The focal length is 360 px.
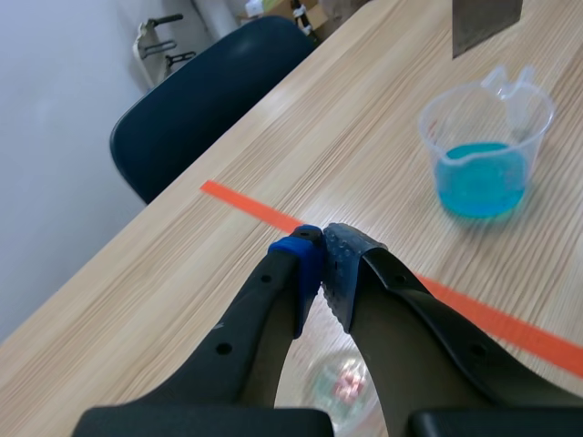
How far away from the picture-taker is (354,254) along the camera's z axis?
0.101 meters

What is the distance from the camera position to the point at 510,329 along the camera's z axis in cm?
25.2

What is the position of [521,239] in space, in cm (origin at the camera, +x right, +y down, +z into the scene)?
(18.6, 1.2, 29.0)

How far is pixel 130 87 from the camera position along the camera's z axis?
5.680ft

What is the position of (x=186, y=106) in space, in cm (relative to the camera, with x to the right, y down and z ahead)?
(-18.8, -20.9, 62.0)

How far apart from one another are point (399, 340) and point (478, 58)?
1.642 ft

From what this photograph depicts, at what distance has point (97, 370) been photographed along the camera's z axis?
1.202 ft

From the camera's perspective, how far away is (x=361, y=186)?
395 millimetres

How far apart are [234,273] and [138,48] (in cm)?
196.5

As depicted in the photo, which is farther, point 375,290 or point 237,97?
point 237,97

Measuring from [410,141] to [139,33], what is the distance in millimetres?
2109

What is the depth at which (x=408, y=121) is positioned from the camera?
0.434 m

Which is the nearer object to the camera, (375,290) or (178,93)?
(375,290)

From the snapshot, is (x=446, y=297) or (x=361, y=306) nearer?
(x=361, y=306)

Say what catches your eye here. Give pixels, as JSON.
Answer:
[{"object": "residue beaker", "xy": [339, 383]}, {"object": "blue beaker", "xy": [483, 150]}]

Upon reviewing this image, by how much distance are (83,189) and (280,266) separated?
1238mm

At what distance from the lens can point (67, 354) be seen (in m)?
0.395

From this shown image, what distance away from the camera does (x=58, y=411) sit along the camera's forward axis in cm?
35.2
